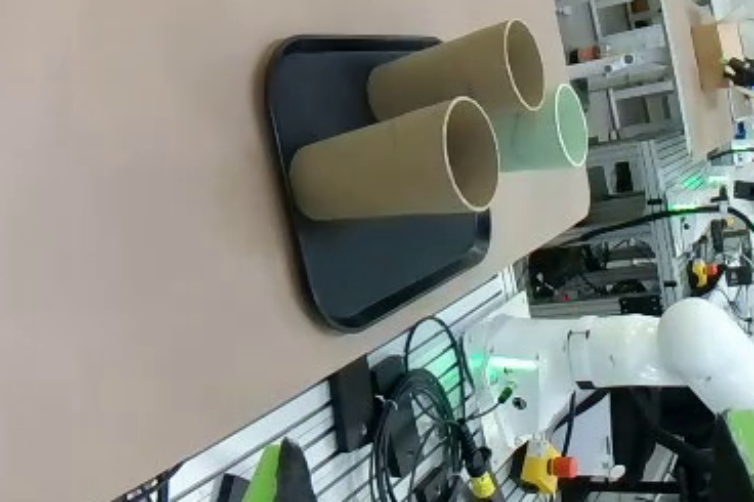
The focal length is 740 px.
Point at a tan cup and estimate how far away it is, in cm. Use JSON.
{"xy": [427, 162], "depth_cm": 52.5}
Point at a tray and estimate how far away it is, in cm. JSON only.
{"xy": [367, 267], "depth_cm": 69.0}
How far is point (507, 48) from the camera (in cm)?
63.1
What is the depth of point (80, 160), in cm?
43.4
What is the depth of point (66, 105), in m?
0.427
